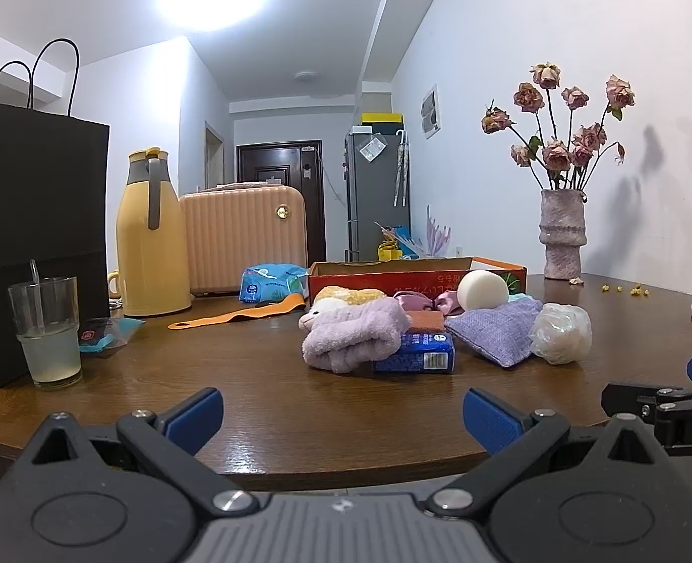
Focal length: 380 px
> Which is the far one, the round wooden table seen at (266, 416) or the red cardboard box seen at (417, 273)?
The red cardboard box is the farther one.
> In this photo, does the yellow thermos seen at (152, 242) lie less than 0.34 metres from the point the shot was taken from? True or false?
false
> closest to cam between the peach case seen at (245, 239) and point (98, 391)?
That's point (98, 391).
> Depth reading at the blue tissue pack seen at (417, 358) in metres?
0.329 metres or so.
